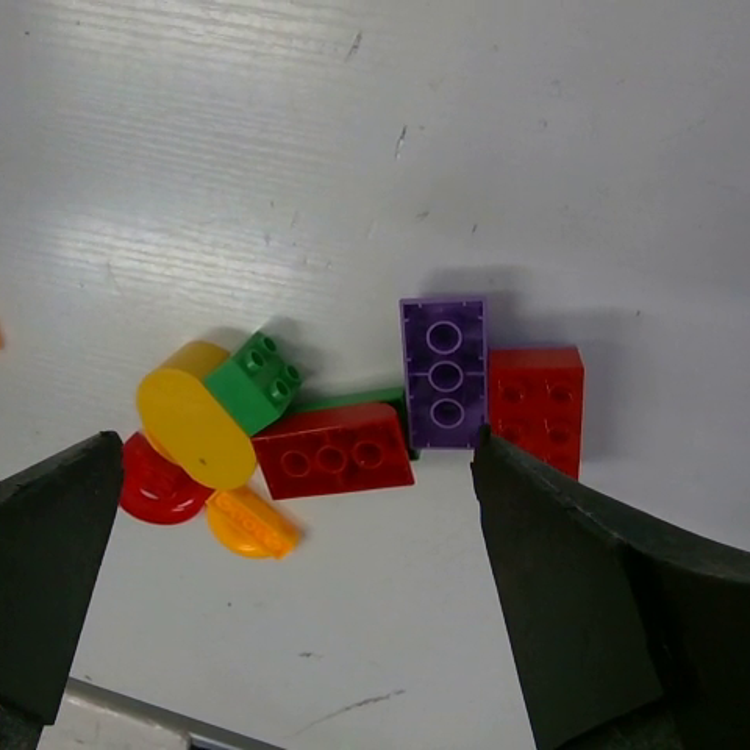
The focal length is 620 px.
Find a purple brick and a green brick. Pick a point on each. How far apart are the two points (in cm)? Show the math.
Purple brick: at (446, 350), depth ≈ 23.5 cm
Green brick: at (253, 383), depth ≈ 24.9 cm
Difference across the image ≈ 7.6 cm
Depth difference = 24.9 − 23.5 = 1.4 cm
Straight-line distance = √(difference across the image² + depth difference²) = √(7.6² + 1.4²) = 7.7 cm
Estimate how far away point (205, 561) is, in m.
0.34
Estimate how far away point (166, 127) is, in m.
0.25
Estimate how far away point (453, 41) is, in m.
0.21
